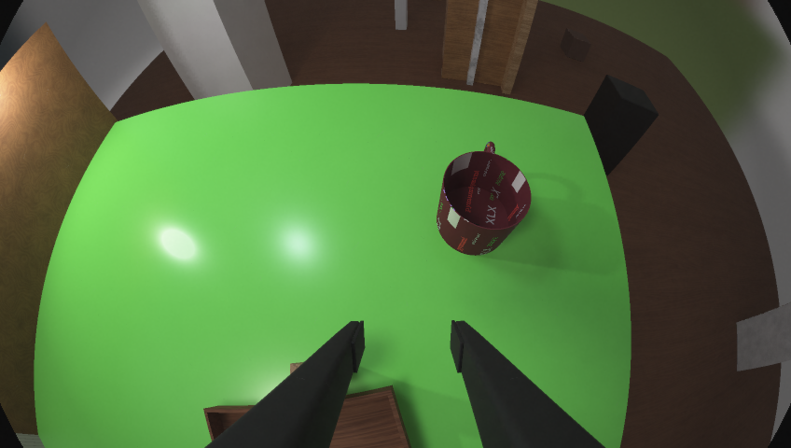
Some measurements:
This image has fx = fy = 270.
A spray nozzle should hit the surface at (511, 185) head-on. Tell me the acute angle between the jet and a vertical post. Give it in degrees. 89
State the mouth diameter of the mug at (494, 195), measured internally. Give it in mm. 92
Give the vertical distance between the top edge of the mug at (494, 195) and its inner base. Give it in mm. 68
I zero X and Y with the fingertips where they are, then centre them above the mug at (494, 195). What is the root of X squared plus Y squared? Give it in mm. 163
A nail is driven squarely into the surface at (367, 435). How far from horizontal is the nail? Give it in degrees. 90
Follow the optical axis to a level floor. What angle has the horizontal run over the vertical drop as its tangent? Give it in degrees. 25
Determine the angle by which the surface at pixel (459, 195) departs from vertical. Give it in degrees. 90
